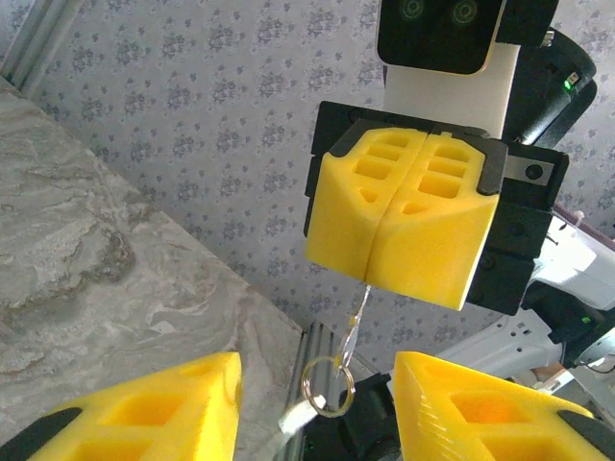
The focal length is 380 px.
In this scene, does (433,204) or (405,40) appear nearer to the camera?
(433,204)

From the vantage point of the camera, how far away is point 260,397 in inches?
20.22

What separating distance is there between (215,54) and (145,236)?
33.8 centimetres

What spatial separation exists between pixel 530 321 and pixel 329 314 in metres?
0.43

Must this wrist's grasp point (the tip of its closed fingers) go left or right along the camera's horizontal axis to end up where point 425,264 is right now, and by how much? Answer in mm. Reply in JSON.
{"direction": "right", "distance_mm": 26}

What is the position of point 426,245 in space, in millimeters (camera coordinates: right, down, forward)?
(27, 3, 90)

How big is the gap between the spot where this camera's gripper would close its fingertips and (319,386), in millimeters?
577

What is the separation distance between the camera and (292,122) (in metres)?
0.68

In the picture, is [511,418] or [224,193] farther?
[224,193]

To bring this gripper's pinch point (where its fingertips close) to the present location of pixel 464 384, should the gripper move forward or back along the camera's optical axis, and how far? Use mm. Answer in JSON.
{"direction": "back", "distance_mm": 21}

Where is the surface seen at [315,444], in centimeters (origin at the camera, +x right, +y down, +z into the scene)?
(0.4, 27.7, 48.6)

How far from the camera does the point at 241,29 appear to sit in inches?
25.20

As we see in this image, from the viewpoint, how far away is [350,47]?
2.078 ft

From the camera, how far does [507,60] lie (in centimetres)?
13.5

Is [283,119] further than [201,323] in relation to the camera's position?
Yes

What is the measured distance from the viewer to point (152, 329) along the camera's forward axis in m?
0.47

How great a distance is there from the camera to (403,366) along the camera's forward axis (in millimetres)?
85

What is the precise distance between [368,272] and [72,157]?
0.67 meters

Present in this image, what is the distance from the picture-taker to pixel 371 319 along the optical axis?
30.72 inches

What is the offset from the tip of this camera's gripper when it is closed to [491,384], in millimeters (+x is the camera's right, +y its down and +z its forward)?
(33, -5, -21)

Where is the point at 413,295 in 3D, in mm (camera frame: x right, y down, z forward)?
(25, 16, 95)

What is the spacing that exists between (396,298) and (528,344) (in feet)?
1.16

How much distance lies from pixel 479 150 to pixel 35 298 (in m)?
0.45

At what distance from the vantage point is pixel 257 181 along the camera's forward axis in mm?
719

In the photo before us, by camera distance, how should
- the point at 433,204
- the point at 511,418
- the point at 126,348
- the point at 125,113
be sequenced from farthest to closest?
the point at 125,113, the point at 126,348, the point at 433,204, the point at 511,418

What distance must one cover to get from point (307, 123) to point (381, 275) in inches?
24.54

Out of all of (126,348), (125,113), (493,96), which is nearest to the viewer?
(493,96)
